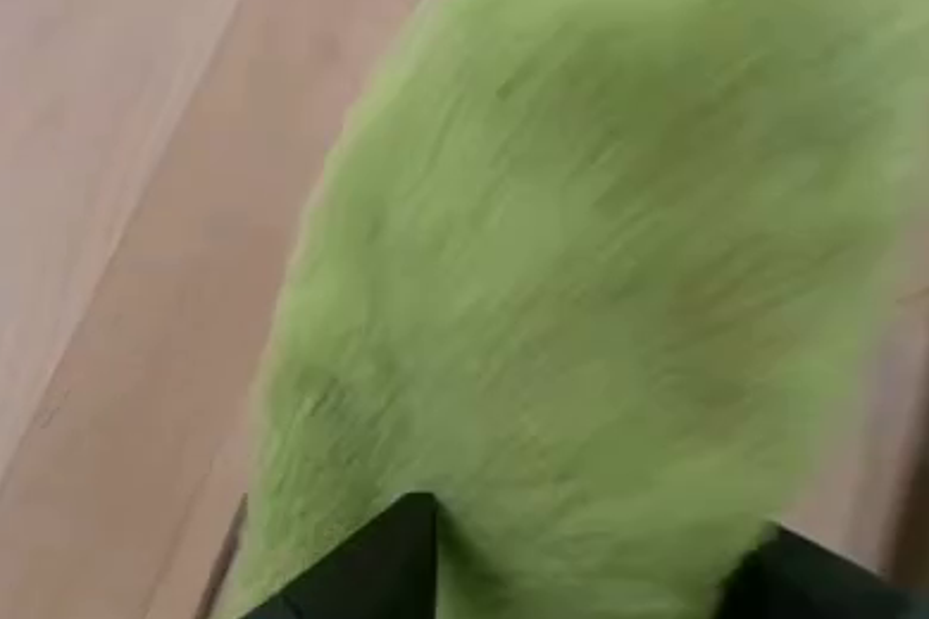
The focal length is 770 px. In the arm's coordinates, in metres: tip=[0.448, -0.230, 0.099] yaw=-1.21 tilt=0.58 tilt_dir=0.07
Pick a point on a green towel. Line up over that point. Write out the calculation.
Green towel: at (510, 408)
Spot straight below the gripper: (551, 540)
Offset right in the picture: about -0.010 m
Offset up in the picture: about 0.016 m
Picture right, in the arm's axes = (cos(yaw), sin(yaw)) = (cos(-1.21), sin(-1.21)) = (0.353, -0.936)
Picture up, in the arm's axes = (-sin(yaw), cos(yaw)) = (0.936, 0.353)
Move = offset right * picture right + offset up * picture up = -0.010 * (0.353, -0.936) + 0.016 * (0.936, 0.353) = (0.011, 0.015) m
Target = tip + move = (0.448, -0.230) + (0.011, 0.015) = (0.459, -0.215) m
Length of the move = sqrt(0.011^2 + 0.015^2) = 0.019 m
Already lined up (within 0.02 m)? 0.019 < 0.02, so yes
